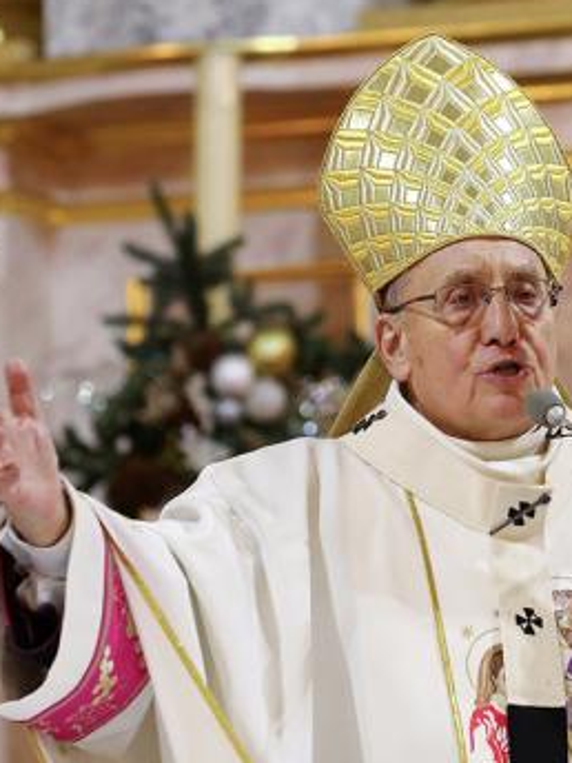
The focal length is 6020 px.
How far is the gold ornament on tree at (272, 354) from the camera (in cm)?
1528.1
